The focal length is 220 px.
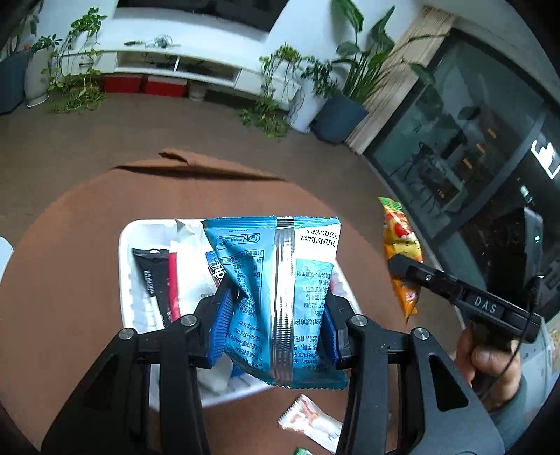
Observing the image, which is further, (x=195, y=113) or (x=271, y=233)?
(x=195, y=113)

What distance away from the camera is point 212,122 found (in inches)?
49.98

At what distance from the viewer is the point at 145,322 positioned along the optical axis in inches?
5.91

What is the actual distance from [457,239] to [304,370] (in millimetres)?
2268

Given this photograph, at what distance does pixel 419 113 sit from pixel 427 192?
0.867m

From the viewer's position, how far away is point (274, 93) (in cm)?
141.1

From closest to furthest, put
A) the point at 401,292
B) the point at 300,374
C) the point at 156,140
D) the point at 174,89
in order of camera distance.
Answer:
the point at 300,374
the point at 401,292
the point at 156,140
the point at 174,89

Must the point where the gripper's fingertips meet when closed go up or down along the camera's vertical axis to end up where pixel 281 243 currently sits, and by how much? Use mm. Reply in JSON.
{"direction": "up", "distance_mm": 26}

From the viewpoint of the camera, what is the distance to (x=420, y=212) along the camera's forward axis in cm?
190.1

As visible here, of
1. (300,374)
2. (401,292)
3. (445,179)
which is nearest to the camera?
(300,374)

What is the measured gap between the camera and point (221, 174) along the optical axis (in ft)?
1.117

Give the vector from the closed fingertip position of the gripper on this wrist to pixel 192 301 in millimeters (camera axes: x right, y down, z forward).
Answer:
(-71, 33, 41)

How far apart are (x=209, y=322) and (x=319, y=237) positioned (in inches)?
2.41

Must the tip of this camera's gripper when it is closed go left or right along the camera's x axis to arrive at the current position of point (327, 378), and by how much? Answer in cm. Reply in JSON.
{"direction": "right", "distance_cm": 2.4}

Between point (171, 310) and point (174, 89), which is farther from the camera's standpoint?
point (174, 89)

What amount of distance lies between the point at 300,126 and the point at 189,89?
38.38 inches

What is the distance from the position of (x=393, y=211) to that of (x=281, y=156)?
50.45 inches

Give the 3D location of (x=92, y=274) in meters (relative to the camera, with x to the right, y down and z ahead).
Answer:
(-0.190, 0.052, 0.163)

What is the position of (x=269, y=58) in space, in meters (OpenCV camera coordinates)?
(-0.030, -1.180, 1.199)

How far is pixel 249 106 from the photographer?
1.578 meters

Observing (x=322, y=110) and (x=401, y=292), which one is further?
(x=322, y=110)

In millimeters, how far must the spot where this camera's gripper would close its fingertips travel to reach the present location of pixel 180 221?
143

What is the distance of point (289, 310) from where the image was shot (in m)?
0.083

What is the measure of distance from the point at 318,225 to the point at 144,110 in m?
1.447

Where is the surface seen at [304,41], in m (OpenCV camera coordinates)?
(0.250, -1.475, 1.255)

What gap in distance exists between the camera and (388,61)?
1.276 m

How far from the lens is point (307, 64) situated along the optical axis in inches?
53.34
